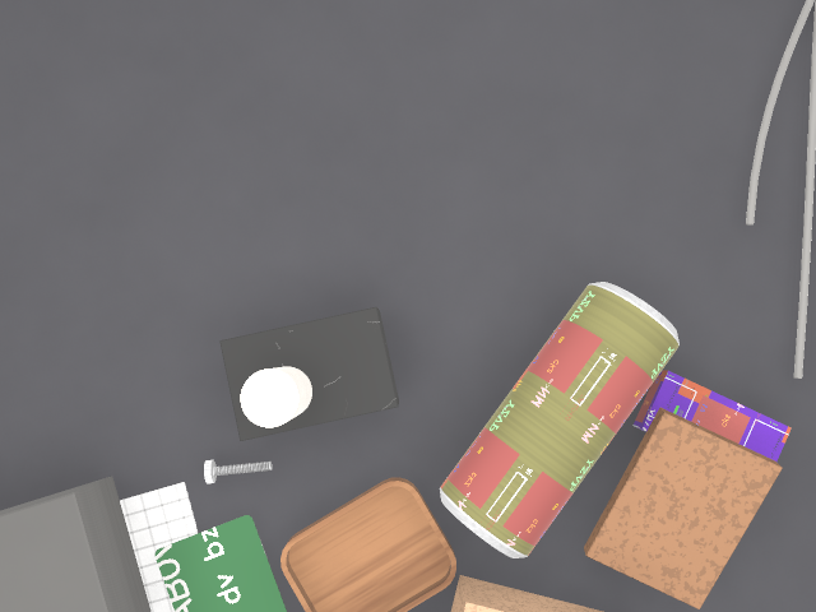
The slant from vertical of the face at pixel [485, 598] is 0 deg.
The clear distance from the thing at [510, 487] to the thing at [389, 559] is 1.1 cm.
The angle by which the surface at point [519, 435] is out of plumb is 57 deg.
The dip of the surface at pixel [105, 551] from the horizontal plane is 90 deg.
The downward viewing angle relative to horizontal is 87 deg.
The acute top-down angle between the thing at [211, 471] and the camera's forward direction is 84 deg.
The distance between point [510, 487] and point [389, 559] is 8.8 cm.
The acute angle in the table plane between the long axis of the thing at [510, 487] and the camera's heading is 36 deg.
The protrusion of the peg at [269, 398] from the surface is 4.6 cm.
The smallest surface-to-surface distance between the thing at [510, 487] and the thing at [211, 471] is 8.8 cm.
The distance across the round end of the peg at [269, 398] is 2.4 cm.
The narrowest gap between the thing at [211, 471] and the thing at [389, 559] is 3.5 cm.
